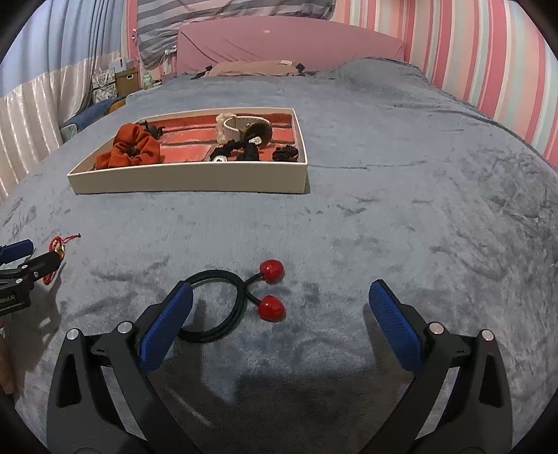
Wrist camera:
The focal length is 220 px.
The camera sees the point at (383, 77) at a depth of 874 mm.
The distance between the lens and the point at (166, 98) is 675 mm.
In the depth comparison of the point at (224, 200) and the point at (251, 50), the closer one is the point at (224, 200).
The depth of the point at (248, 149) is 253 mm.
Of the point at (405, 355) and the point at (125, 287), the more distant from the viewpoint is the point at (125, 287).
